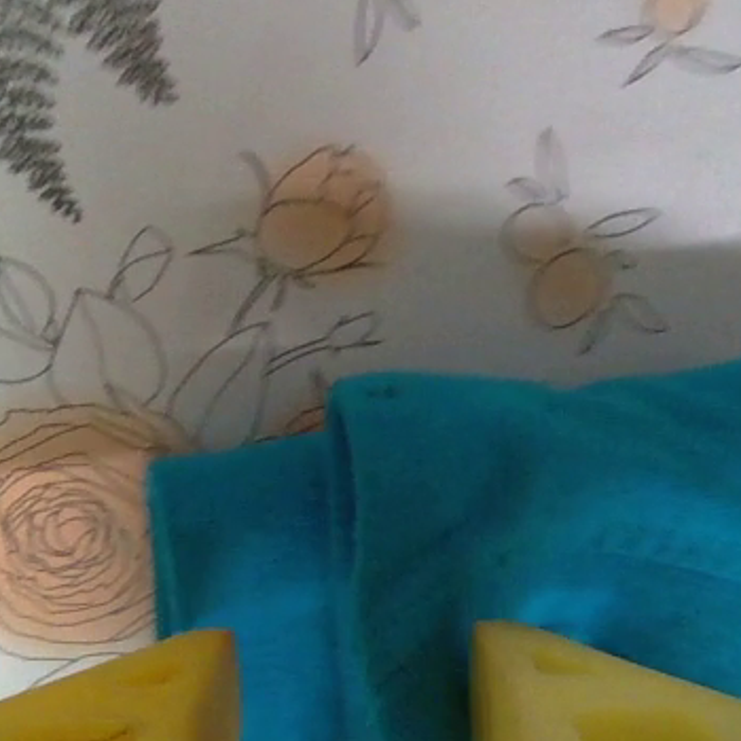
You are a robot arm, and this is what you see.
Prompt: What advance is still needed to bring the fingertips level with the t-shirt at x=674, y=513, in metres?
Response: 0.011 metres

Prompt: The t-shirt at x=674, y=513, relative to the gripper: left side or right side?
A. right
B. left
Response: A. right

